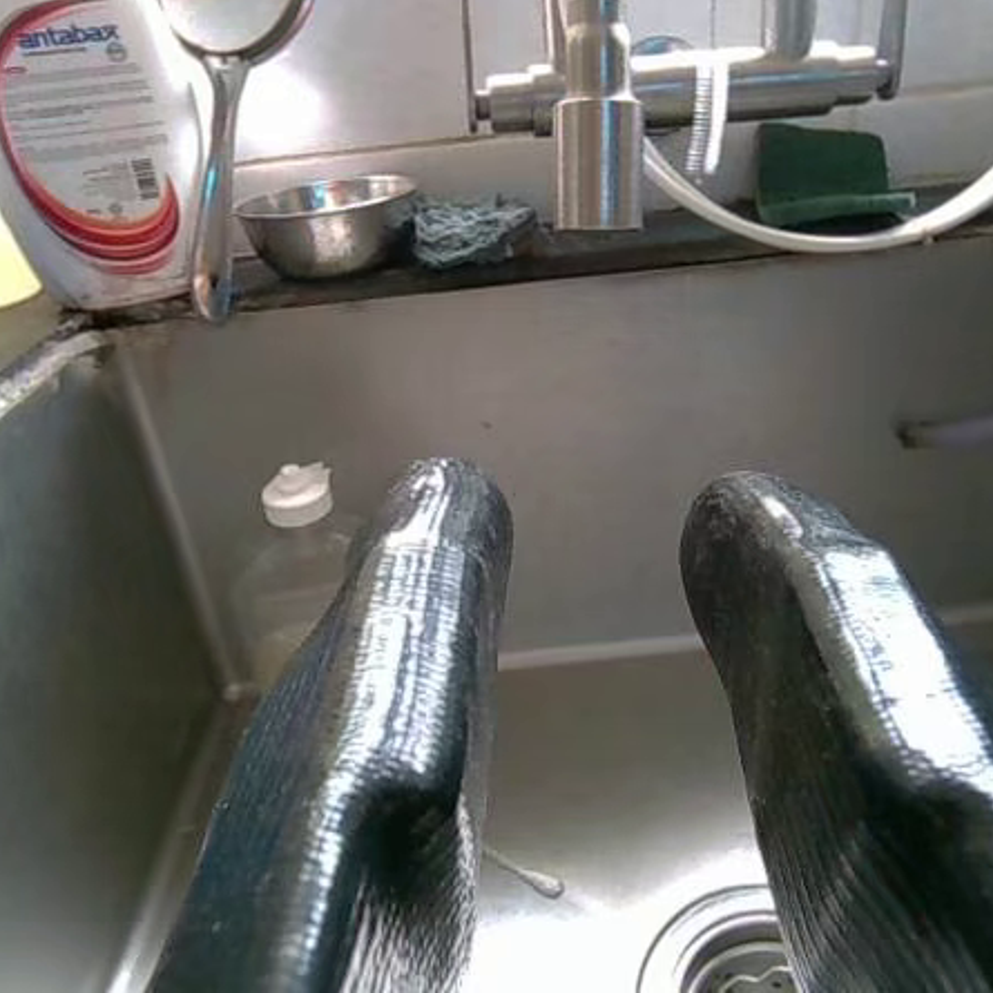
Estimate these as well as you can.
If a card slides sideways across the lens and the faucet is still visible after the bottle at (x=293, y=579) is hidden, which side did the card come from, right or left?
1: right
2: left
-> 2
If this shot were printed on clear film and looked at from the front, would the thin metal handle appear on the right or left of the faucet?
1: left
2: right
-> 1
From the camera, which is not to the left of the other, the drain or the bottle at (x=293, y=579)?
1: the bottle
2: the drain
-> 2
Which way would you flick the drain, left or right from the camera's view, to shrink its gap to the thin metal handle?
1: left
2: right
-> 1
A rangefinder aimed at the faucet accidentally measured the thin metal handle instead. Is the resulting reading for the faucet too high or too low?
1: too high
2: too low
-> 1
